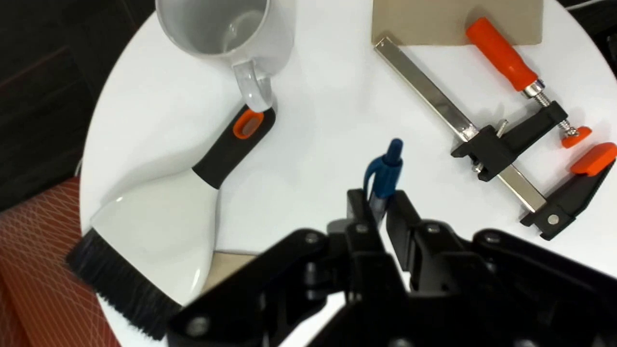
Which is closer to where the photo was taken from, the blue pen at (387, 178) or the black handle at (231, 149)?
blue pen

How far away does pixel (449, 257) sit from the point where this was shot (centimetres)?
10.2

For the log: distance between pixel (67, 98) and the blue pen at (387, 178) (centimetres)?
130.2

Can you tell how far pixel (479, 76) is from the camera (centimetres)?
35.3

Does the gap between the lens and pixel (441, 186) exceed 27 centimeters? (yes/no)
yes

